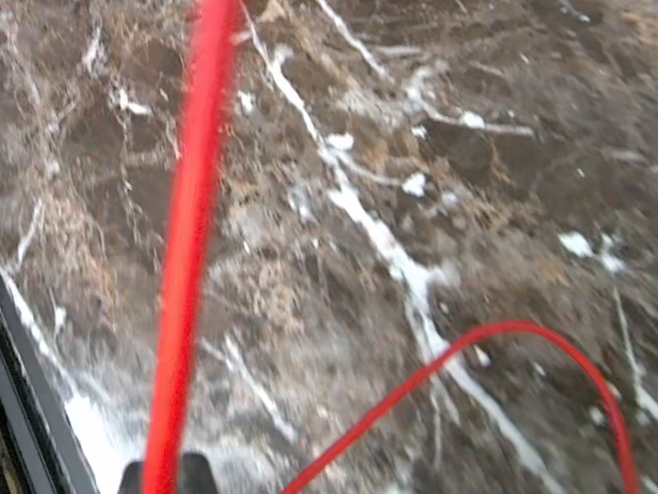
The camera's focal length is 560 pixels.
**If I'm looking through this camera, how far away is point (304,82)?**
From where the picture was taken, point (304,82) is about 293 mm away.

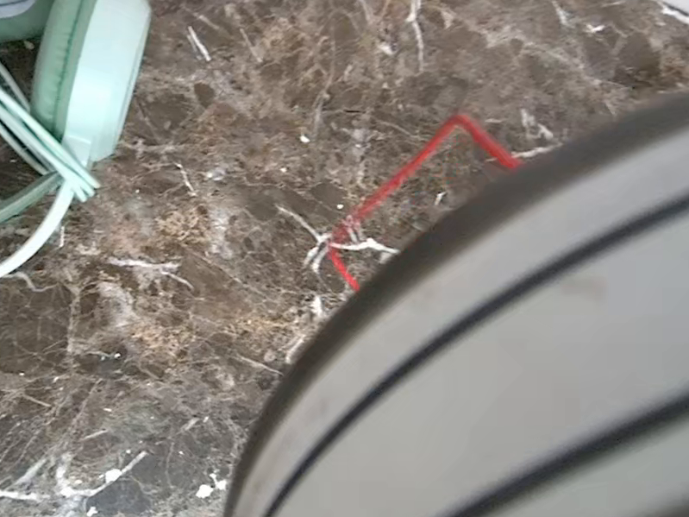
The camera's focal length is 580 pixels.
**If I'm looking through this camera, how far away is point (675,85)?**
From where the picture was taken, point (675,85) is about 733 mm away.

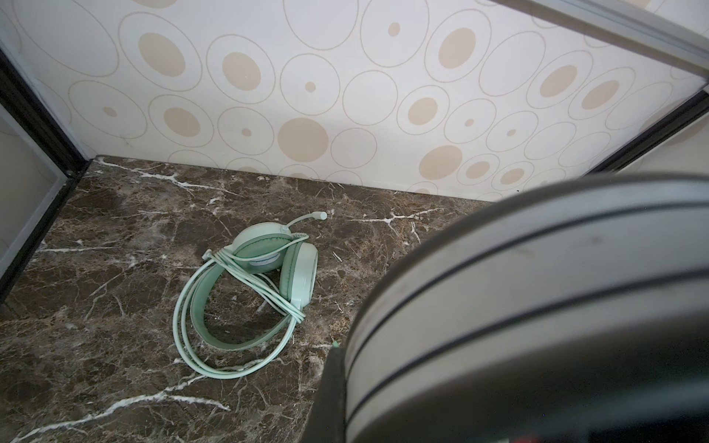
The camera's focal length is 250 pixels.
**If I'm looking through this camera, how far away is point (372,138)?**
From where the picture was taken, point (372,138) is about 535 mm away.

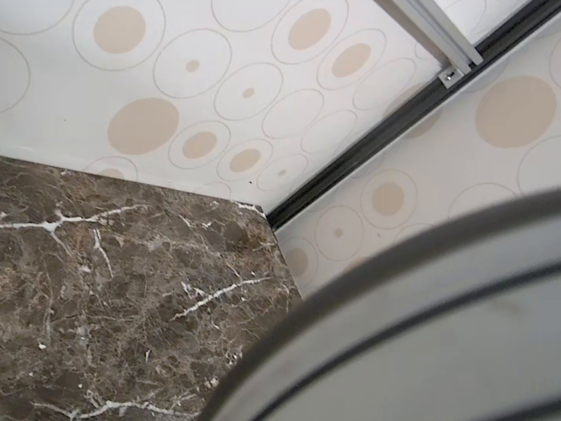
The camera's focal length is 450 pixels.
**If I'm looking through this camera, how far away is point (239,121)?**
From where the picture was taken, point (239,121) is about 705 mm away.

